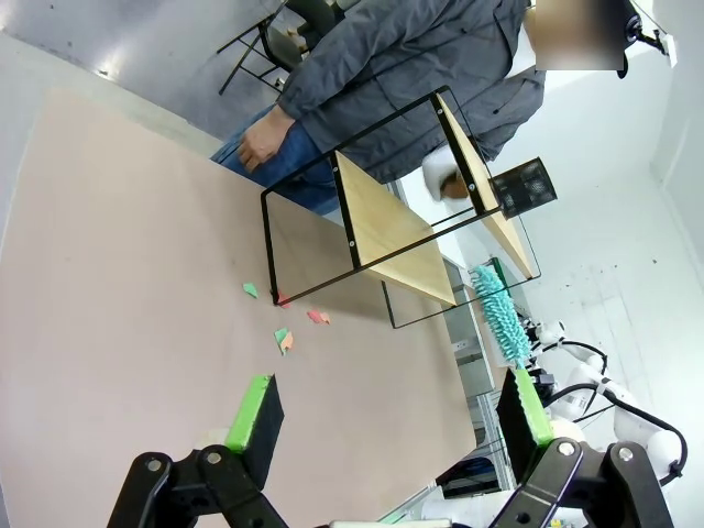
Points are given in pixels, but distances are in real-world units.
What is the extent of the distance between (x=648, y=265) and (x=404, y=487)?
3290 mm

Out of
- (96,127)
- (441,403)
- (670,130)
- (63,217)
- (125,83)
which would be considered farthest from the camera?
(670,130)

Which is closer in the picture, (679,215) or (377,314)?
(377,314)

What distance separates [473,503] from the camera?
90.0cm

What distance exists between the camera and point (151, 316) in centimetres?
40.9

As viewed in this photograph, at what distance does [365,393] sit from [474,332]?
55.83 inches

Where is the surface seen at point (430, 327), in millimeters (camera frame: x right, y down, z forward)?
(231, 168, 1144)

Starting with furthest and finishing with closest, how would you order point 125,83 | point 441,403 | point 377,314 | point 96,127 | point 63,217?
1. point 125,83
2. point 441,403
3. point 377,314
4. point 96,127
5. point 63,217

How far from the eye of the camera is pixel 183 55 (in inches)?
87.65

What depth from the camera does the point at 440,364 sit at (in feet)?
3.63

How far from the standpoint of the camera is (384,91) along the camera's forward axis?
72.2 centimetres

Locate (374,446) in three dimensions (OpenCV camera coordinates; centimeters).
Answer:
(4.1, 32.0, 67.7)

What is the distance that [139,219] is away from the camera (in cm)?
44.0

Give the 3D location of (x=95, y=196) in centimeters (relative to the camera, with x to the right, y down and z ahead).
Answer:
(-29.9, -8.6, 39.3)

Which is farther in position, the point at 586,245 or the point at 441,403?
the point at 586,245

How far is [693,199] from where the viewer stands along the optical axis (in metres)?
2.29

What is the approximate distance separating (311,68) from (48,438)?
2.177ft

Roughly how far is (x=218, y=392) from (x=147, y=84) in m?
2.12

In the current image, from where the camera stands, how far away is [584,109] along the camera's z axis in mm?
2215

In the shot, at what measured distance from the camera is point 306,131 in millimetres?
788

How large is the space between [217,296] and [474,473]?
221.4 cm

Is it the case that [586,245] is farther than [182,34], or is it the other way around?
[586,245]

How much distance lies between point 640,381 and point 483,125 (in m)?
3.05
